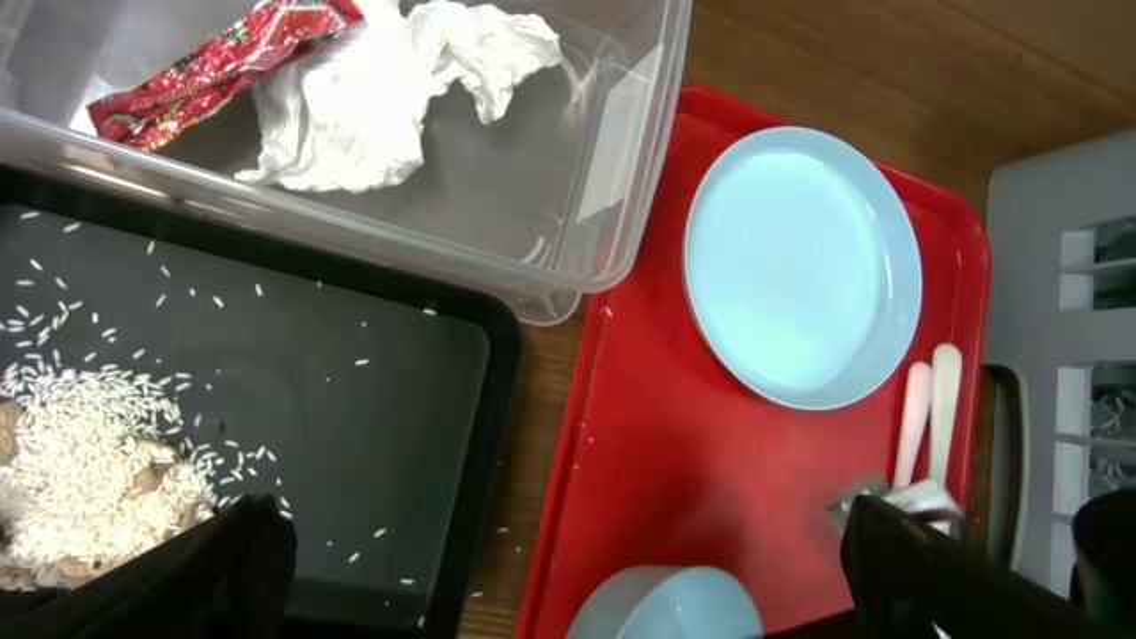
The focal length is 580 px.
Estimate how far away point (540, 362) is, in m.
0.334
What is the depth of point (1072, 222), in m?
0.405
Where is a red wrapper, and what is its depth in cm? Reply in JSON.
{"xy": [139, 116], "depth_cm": 26.5}
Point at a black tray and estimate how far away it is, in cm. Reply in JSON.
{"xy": [384, 435], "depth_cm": 30.3}
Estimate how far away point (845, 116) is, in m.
0.421
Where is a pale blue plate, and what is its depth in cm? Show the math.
Position in the image: (803, 272)
Opposite edges: (802, 128), (802, 407)
Size in pixels = 407 - 128 = 279 px
Real size ~ 18.5 cm
Depth = focal length * real size / size in pixels = 580 * 18.5 / 279 = 38.5 cm
